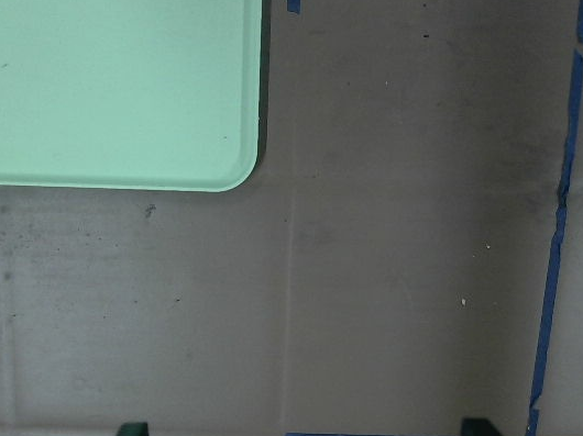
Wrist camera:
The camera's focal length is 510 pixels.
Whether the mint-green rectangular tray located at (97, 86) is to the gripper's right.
no

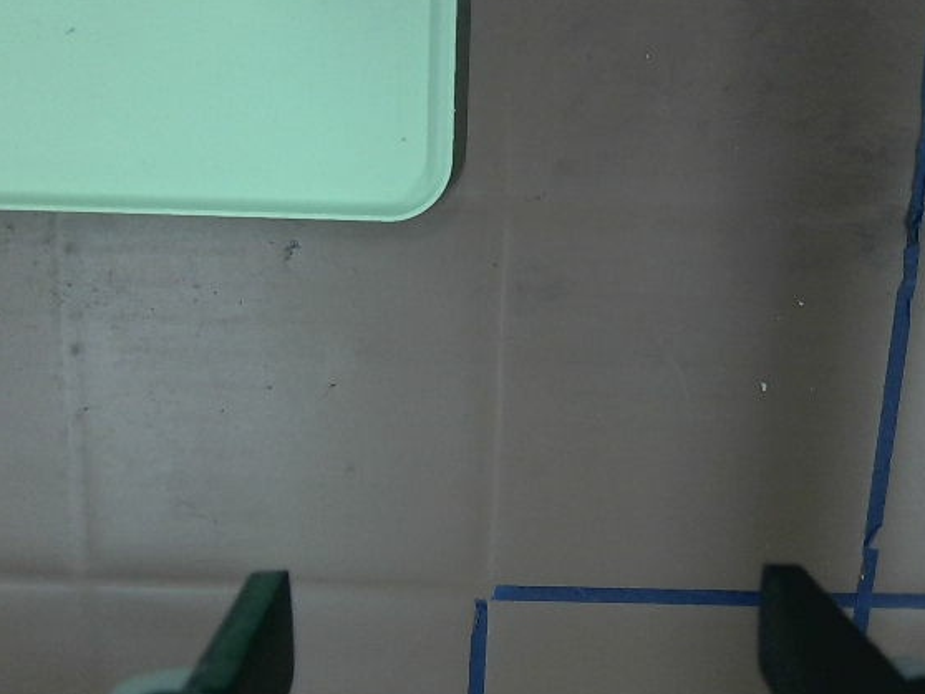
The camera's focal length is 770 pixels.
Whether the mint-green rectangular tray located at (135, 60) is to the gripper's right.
no

